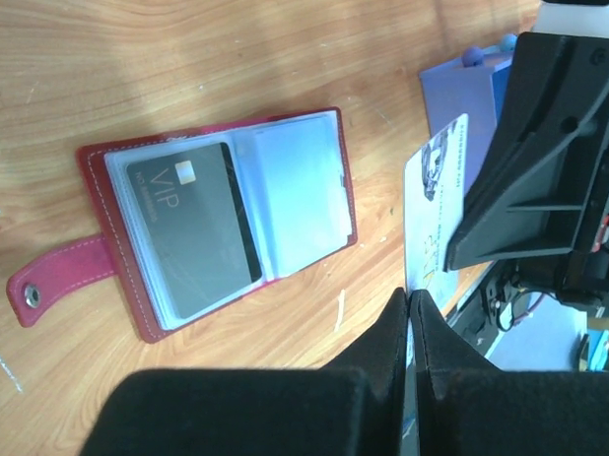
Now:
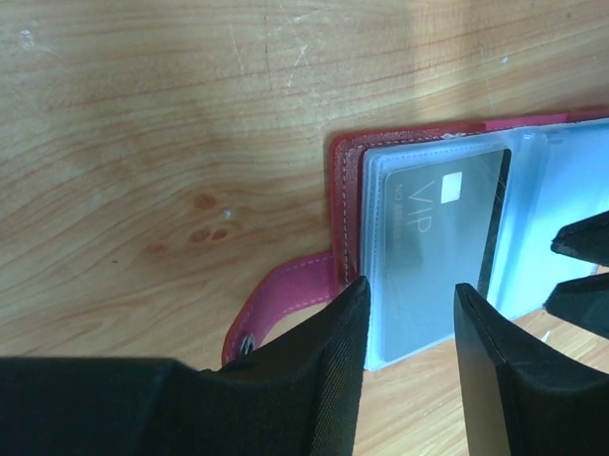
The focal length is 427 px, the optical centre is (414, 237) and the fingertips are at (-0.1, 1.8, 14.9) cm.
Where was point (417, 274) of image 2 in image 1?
[182, 239]
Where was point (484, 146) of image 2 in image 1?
[202, 141]
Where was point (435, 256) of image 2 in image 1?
[192, 225]
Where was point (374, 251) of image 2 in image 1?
[136, 225]
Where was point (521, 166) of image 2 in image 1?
[242, 154]
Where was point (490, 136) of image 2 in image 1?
[207, 136]
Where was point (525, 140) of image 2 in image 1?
[238, 136]
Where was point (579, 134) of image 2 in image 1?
[279, 127]
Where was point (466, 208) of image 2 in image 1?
[205, 186]
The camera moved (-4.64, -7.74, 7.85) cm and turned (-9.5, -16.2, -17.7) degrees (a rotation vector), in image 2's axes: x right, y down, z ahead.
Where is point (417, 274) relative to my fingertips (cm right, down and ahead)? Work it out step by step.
Match in image 1: (182, 239)
Lens distortion: small
With the camera's turn undone = (182, 239) rotated by (9.5, 16.2, 17.7) degrees = (335, 124)
Parallax in y = 124 − 274 = -150 px
Pixels from centre = 124 − 237 = -113 px
Depth = (focal length × move down − pixels from centre × move ahead) ÷ parallax = (427 × (-7.74) − (-113) × 7.85) ÷ (-150) = (-3304.98 − (-887.05)) ÷ (-150) = -2417.93 ÷ (-150) = 16.1 cm
Right of the camera = (x − centre x) × depth ÷ focal length = (417 − 414) × 16.1 ÷ 427 = 0.1 cm
Down from the camera = (y − centre y) × depth ÷ focal length = (274 − 237) × 16.1 ÷ 427 = 1.4 cm
Offset = (right, down, depth) − fingertips = (0.1, 1.4, 16.1) − (-0.1, 1.8, 14.9) = (0.2, -0.4, 1.2) cm
If I closed now, would that point be between the fingertips? maybe
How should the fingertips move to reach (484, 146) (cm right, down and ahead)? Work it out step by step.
Match in image 1: (202, 141)
Lens distortion: small
With the camera's turn undone = (202, 141) rotated by (9.5, 16.2, 17.7) degrees = (375, 34)
Parallax in y = 34 − 146 = -112 px
Pixels from centre = 34 − 237 = -203 px
Depth = (focal length × move down − pixels from centre × move ahead) ÷ parallax = (427 × (-7.74) − (-203) × 7.85) ÷ (-112) = (-3304.98 − (-1593.55)) ÷ (-112) = -1711.43 ÷ (-112) = 15.3 cm
Right of the camera = (x − centre x) × depth ÷ focal length = (484 − 414) × 15.3 ÷ 427 = 2.5 cm
Down from the camera = (y − centre y) × depth ÷ focal length = (146 − 237) × 15.3 ÷ 427 = -3.3 cm
Offset = (right, down, depth) − fingertips = (2.5, -3.3, 15.3) − (-0.1, 1.8, 14.9) = (2.6, -5.1, 0.4) cm
If I closed now, would that point be between the fingertips? no
